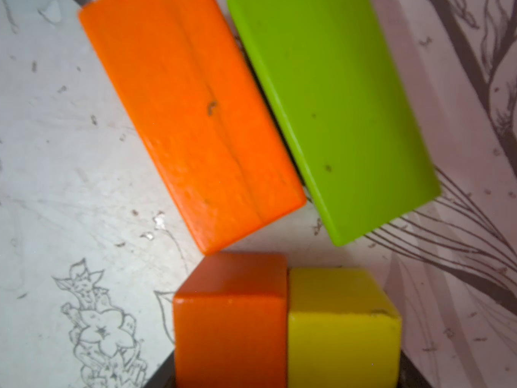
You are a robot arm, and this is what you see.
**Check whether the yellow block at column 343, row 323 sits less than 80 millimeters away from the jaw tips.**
yes

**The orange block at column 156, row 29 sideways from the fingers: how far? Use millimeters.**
29 millimeters to the left

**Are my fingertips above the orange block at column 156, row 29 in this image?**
no

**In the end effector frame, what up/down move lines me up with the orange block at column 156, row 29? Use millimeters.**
94 millimeters up

